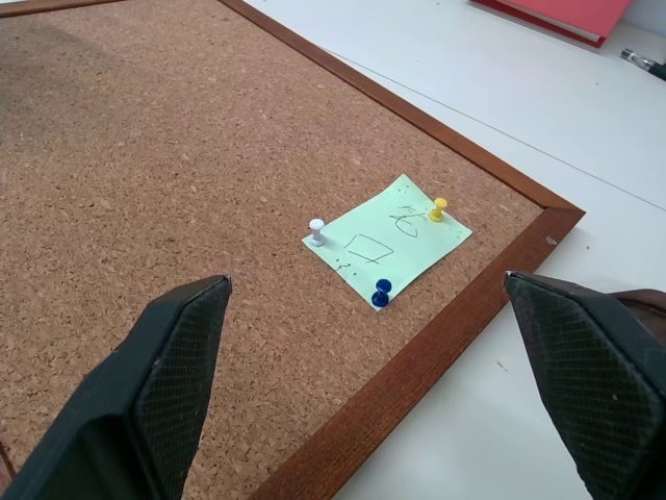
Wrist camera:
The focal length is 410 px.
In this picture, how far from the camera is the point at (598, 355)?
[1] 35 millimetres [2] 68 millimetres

2

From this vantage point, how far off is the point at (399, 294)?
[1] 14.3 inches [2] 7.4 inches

2

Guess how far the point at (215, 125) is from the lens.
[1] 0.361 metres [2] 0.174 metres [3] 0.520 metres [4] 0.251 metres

4

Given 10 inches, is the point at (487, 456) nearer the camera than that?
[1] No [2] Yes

2

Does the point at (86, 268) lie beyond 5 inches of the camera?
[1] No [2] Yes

2

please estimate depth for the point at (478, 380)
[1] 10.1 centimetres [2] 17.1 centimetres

2

